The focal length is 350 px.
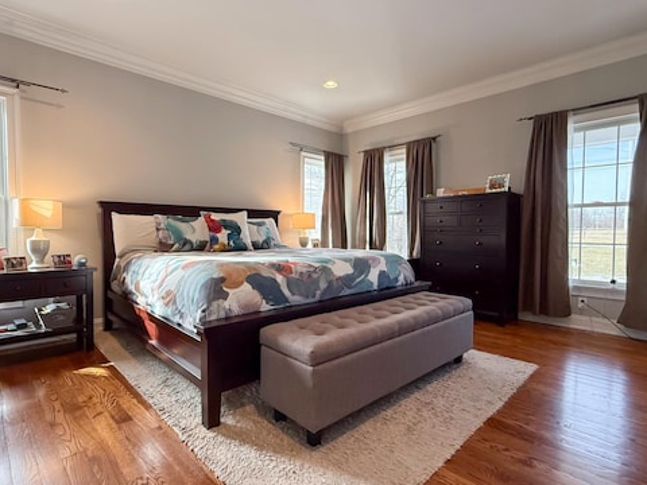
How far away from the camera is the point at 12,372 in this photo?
2.28 metres

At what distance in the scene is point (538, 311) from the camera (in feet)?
12.5

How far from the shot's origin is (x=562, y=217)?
3.72 m

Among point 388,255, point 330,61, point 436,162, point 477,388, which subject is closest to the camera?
point 477,388

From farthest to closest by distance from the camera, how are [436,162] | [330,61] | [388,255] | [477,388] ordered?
[436,162] → [330,61] → [388,255] → [477,388]

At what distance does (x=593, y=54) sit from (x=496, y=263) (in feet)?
7.10

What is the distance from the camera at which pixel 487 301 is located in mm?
3878

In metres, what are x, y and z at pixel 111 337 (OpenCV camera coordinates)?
(-1.92, 0.86, 3.05)

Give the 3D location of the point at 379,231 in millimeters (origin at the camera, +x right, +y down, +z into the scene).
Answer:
(778, -164, 5137)

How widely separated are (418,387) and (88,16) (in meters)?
3.71

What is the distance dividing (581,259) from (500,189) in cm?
104

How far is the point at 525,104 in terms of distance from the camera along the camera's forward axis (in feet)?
13.2

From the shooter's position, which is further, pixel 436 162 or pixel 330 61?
pixel 436 162

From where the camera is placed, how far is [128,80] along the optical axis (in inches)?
133

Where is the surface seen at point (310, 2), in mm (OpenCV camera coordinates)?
(-107, -1784, 2614)

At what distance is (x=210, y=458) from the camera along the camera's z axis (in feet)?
4.91

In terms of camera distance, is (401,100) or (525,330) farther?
(401,100)

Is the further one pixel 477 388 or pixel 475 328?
pixel 475 328

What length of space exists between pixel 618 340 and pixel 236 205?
4059 mm

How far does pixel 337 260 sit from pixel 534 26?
2.59 metres

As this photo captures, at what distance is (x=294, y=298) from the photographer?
213cm

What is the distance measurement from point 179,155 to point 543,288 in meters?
4.10

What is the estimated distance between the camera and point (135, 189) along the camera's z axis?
3.45 metres
